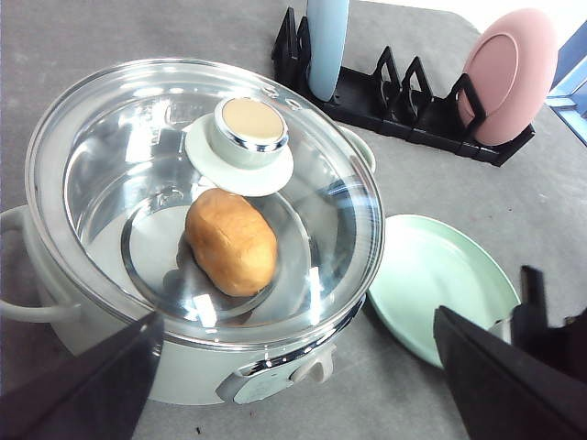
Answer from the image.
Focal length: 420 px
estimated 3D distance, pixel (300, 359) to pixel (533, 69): 51.7 centimeters
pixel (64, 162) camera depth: 26.7 centimeters
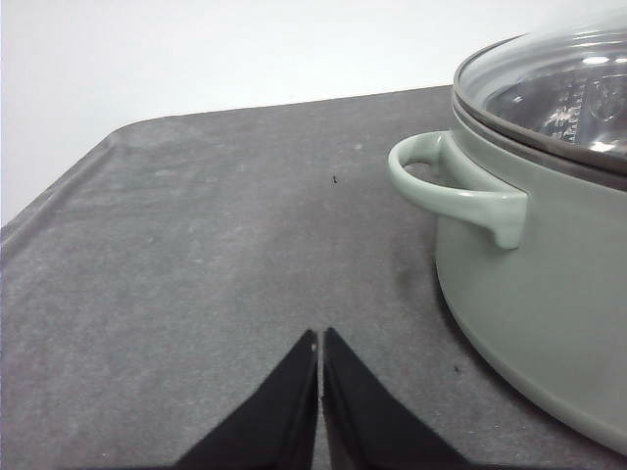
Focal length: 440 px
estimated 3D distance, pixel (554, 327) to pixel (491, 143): 7.7 centimeters
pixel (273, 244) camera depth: 38.9 centimeters
